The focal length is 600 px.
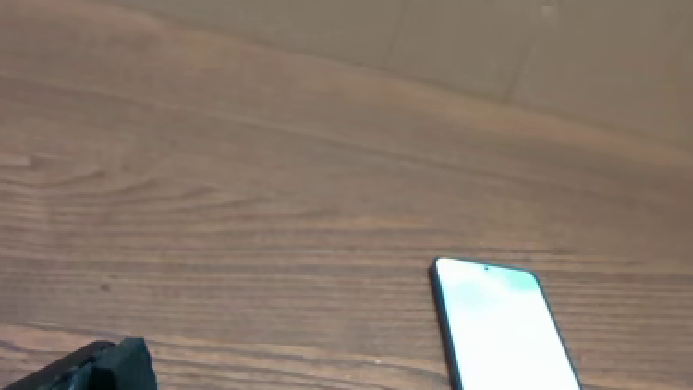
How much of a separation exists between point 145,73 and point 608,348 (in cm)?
39.4

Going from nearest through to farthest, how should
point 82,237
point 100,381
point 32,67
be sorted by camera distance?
point 100,381, point 82,237, point 32,67

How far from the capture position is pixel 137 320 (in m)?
0.300

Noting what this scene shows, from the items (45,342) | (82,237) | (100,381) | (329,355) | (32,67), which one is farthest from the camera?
(32,67)

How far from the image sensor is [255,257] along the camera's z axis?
13.95 inches

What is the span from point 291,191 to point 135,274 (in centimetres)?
12.2

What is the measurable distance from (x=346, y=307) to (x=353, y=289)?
0.016m

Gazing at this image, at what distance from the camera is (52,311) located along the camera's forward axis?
29.4 centimetres

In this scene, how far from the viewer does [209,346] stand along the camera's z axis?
0.979 ft

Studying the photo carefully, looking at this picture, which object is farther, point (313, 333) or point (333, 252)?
point (333, 252)

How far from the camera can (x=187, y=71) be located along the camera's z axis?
1.659 feet

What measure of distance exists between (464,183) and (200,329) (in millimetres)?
256

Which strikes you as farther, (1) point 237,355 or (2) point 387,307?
(2) point 387,307

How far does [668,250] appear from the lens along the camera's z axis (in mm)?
488

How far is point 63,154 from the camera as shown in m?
0.384

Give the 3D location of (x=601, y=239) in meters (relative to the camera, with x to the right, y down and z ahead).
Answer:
(0.209, 0.037, 0.473)

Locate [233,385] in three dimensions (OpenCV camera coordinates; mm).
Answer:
(-50, 86, 285)

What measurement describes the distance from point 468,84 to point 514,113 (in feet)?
0.195

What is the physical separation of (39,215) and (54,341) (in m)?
0.085

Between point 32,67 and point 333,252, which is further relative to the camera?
point 32,67

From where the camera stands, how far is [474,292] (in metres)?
0.366

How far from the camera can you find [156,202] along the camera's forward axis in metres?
0.370

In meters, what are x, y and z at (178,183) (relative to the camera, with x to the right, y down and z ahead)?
(-0.103, -0.007, 0.390)
